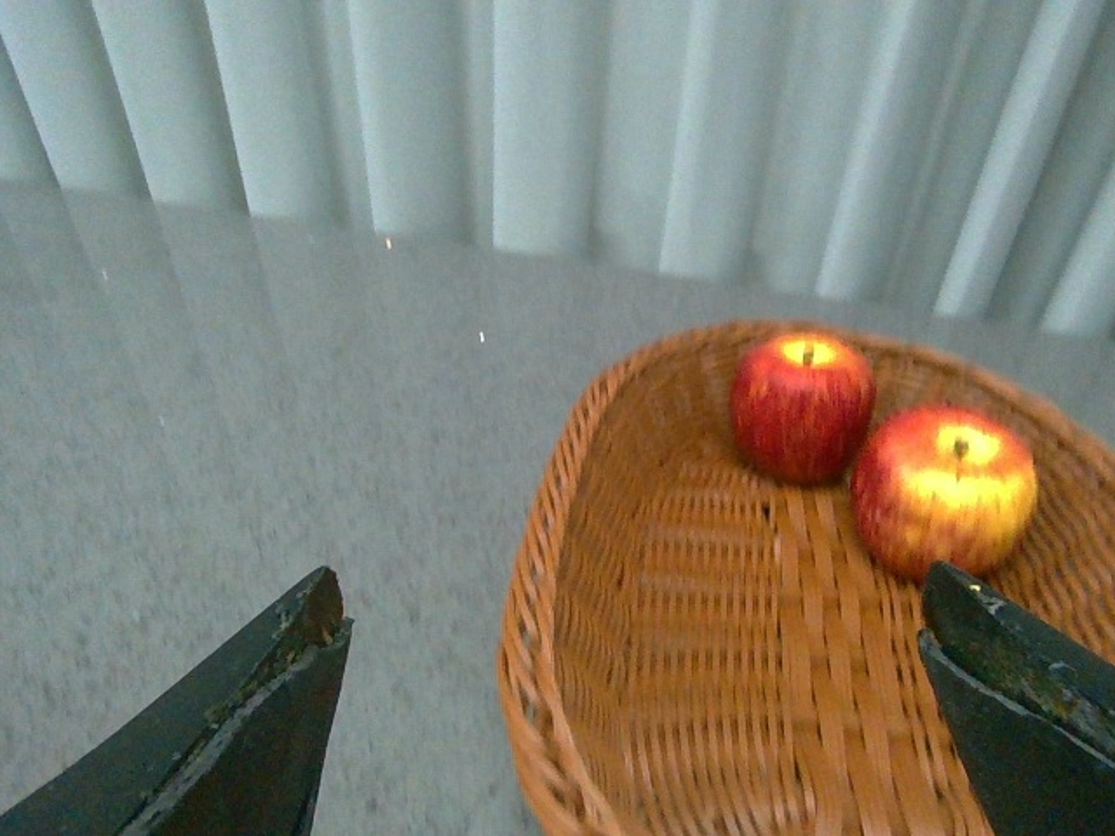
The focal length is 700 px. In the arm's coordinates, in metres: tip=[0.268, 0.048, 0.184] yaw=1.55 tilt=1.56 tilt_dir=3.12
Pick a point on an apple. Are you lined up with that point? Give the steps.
Apple: at (804, 391)
Where the gripper would land if it went straight down: below the image
Error right in the image ~ 0.109 m
Error up in the image ~ 0.207 m
Image right, in the arm's axes = (cos(yaw), sin(yaw)) = (cos(1.55), sin(1.55)) = (0.021, 1.000)
Image up, in the arm's axes = (-sin(yaw), cos(yaw)) = (-1.000, 0.021)
Move = error right * image right + error up * image up = 0.109 * (0.021, 1.000) + 0.207 * (-1.000, 0.021) = (-0.205, 0.113) m
Goal = tip + move = (0.268, 0.048) + (-0.205, 0.113) = (0.063, 0.161) m
Distance to move = sqrt((-0.205)**2 + 0.113**2) = 0.234 m
Lined up (within 0.02 m)? 0.234 >= 0.02, so no
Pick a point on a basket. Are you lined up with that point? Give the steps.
Basket: at (709, 671)
Where the gripper would land if it went straight down: below the image
Error right in the image ~ 0.057 m
Error up in the image ~ 0.106 m
Image right, in the arm's axes = (cos(yaw), sin(yaw)) = (cos(1.55), sin(1.55)) = (0.021, 1.000)
Image up, in the arm's axes = (-sin(yaw), cos(yaw)) = (-1.000, 0.021)
Move = error right * image right + error up * image up = 0.057 * (0.021, 1.000) + 0.106 * (-1.000, 0.021) = (-0.105, 0.059) m
Goal = tip + move = (0.268, 0.048) + (-0.105, 0.059) = (0.163, 0.107) m
Distance to move = sqrt((-0.105)**2 + 0.059**2) = 0.120 m
Lined up (within 0.02 m)? 0.120 >= 0.02, so no
